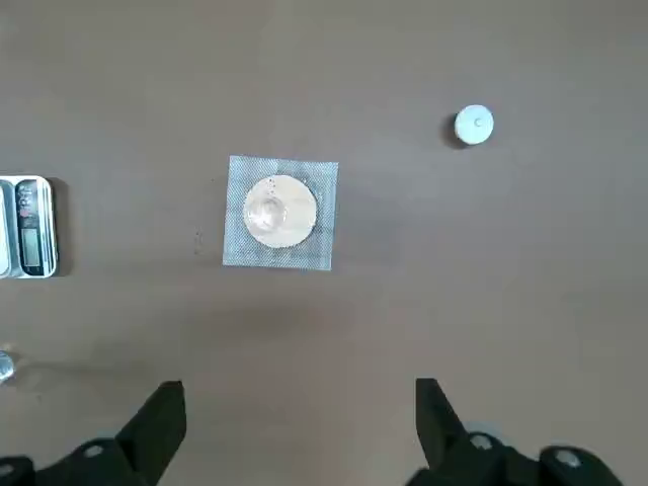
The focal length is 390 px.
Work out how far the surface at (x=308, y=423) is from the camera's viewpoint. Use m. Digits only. 0.604
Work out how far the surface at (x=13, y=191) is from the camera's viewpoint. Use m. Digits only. 0.558
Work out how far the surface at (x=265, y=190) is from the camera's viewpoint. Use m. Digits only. 0.444
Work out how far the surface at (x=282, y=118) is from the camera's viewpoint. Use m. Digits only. 0.565
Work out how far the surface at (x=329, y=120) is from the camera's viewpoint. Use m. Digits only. 0.564
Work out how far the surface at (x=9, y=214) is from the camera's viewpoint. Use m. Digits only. 0.555
